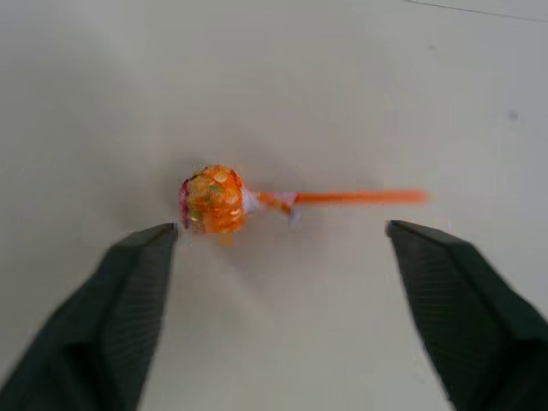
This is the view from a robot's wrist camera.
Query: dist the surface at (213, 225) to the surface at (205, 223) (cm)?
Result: Best guess: 0.3 centimeters.
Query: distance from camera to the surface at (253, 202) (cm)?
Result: 11.4 centimeters or so.
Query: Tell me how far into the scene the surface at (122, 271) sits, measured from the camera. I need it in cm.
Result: Somewhere near 6.6 centimeters.
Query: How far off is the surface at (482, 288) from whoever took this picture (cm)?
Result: It's about 6.3 centimeters away.
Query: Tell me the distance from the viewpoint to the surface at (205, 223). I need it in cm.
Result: Its depth is about 10.6 centimeters.
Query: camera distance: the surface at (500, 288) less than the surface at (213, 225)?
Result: Yes
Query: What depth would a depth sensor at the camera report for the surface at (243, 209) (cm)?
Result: Its depth is about 11.0 centimeters.
